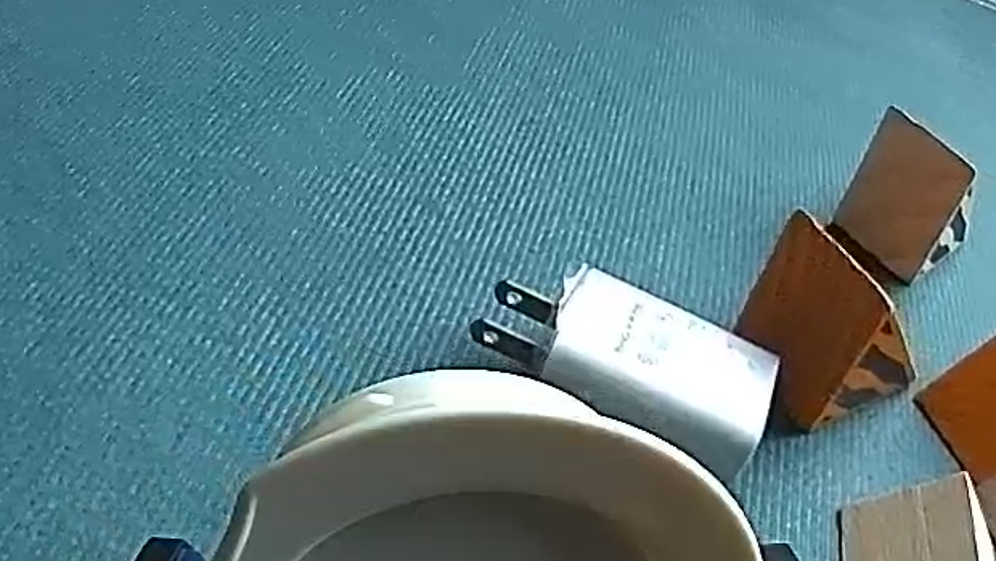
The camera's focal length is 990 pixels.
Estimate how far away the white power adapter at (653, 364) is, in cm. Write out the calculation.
Real span ≈ 5.9 cm
Opposite edges: (504, 281), (765, 427)
Span in pixels = √((765 - 504)² + (427 - 281)²) = 299 px
Depth = focal length × real span / span in pixels = 990 × 5.9 / 299 = 19.5 cm
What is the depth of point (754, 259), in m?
0.244
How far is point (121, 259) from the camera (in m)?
0.203
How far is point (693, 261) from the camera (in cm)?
23.9
